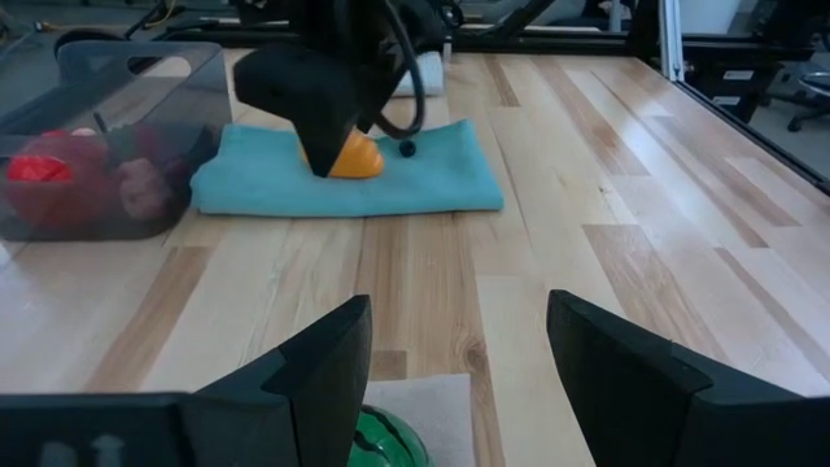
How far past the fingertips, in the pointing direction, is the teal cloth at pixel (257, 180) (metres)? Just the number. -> 0.225
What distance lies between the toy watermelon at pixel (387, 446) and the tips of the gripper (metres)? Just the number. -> 0.048
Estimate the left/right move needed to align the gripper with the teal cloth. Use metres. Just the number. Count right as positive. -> -0.137
